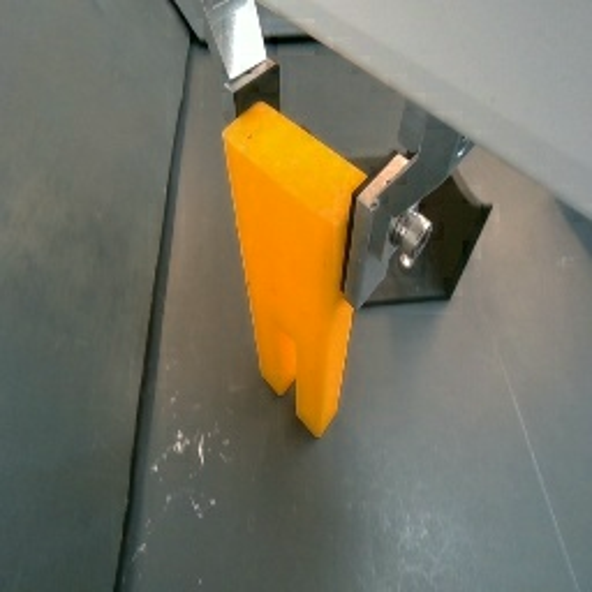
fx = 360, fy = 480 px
Input: Which object has the greater depth, the surface at <21, 112> or the surface at <183, 560>?
Output: the surface at <21, 112>
Input: please estimate depth for the surface at <112, 465>
A rough figure will do. Say it as you would aloud.
Output: twenty-one centimetres
Input: Can you measure the surface at <378, 352> to the surface at <292, 556>? A rough figure will do. Say it as you would aloud.
Output: eleven centimetres
Input: How far back from the lens is the surface at <292, 556>? A rough figure will do. Say it as you would aloud.
Output: twenty centimetres
Input: distance from camera to the surface at <378, 352>? A rough figure will do. Say it as you would aloud.
Output: twenty-six centimetres
Input: What depth does the camera see the surface at <183, 313> at? A rough figure will do. Say it as you would aloud.
Output: twenty-seven centimetres
